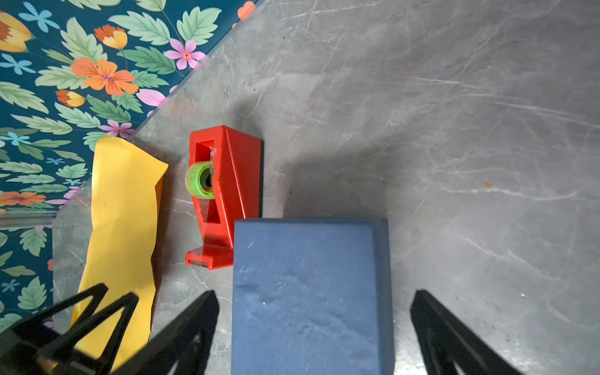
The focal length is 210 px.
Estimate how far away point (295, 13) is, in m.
0.28
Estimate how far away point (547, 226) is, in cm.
15.6
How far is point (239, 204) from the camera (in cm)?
24.4
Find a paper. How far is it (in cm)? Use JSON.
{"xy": [128, 173], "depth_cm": 43.6}
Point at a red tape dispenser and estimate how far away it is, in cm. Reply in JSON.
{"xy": [226, 152], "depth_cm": 22.9}
